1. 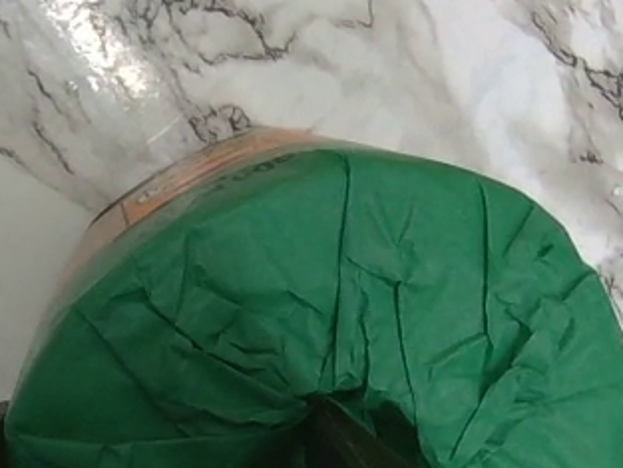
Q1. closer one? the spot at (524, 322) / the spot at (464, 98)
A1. the spot at (524, 322)

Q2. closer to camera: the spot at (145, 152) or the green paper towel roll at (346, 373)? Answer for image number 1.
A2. the green paper towel roll at (346, 373)

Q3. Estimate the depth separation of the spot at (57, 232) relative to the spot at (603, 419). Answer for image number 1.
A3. roughly 68 mm

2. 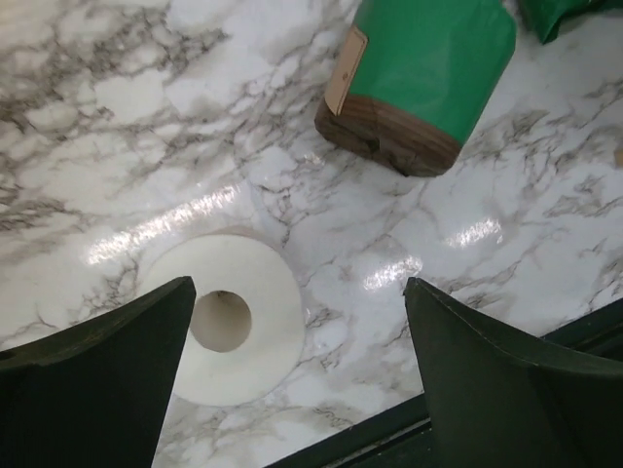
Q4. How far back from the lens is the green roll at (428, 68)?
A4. roughly 248 mm

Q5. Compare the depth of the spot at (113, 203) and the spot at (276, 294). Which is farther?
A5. the spot at (113, 203)

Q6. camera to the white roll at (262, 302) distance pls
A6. roughly 236 mm

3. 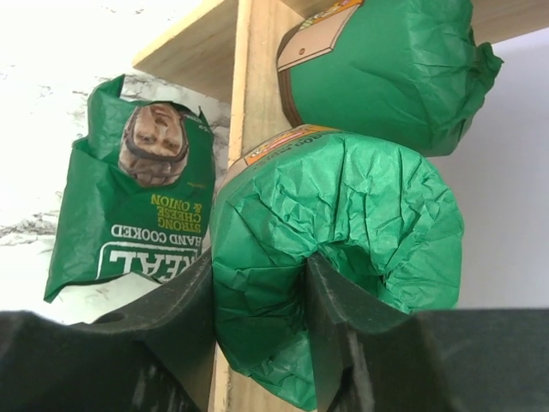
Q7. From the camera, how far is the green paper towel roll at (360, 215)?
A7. roughly 130 mm

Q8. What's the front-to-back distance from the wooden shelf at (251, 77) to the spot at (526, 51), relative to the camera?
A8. roughly 119 mm

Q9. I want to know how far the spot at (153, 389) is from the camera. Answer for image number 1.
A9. roughly 122 mm

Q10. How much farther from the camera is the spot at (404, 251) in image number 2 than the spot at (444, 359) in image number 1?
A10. 228 mm

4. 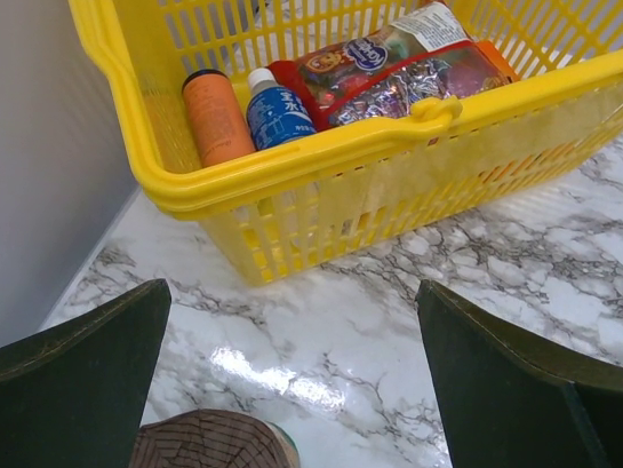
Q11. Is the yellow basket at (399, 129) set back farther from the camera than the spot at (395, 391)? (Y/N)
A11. N

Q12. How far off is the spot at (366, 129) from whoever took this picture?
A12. roughly 214 mm

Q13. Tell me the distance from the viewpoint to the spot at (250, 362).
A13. roughly 401 mm

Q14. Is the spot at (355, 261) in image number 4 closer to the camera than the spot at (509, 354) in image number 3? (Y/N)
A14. N

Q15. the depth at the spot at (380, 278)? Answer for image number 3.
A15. roughly 138 mm

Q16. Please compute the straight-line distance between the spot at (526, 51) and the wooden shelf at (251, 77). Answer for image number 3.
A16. roughly 326 mm

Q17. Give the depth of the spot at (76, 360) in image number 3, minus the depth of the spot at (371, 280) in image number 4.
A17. -395 mm

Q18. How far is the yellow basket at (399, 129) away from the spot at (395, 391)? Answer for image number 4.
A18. roughly 261 mm

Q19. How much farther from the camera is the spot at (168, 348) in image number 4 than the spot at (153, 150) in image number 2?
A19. 75 mm

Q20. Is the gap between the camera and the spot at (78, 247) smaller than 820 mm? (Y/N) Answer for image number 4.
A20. Y

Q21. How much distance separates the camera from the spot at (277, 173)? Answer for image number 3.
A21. roughly 120 mm

